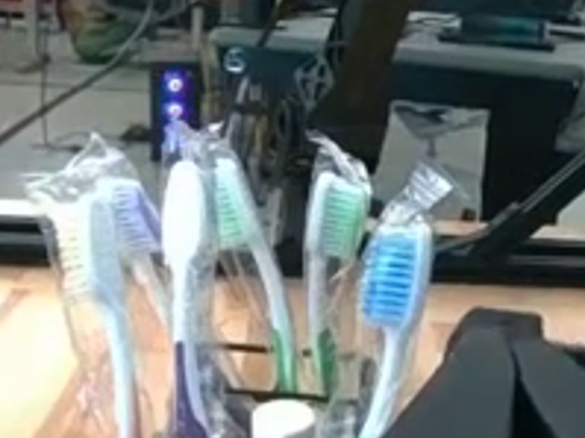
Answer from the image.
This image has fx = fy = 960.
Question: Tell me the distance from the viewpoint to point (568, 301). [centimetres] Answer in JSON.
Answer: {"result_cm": 73}

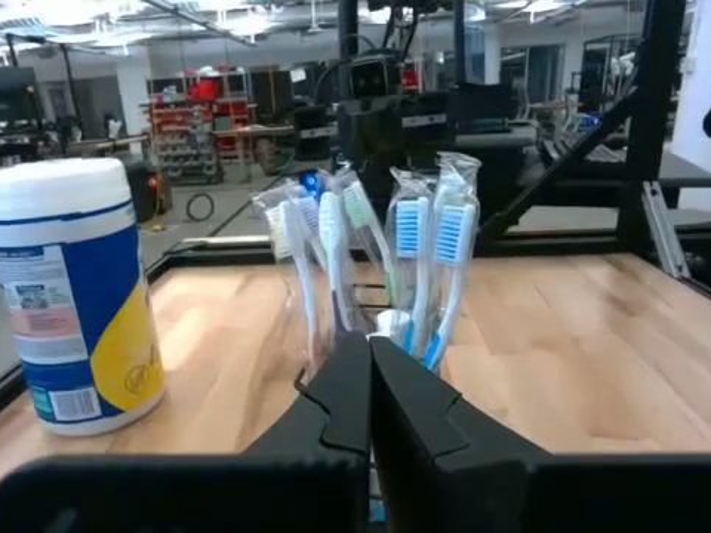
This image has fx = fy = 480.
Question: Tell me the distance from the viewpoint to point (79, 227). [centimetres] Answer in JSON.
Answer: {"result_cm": 33}

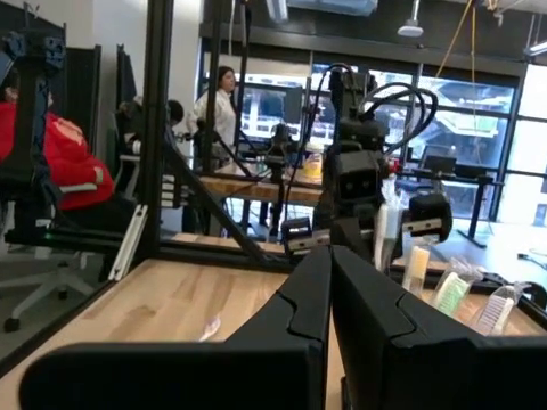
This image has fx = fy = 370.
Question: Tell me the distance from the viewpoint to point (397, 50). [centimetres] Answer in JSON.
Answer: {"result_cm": 419}

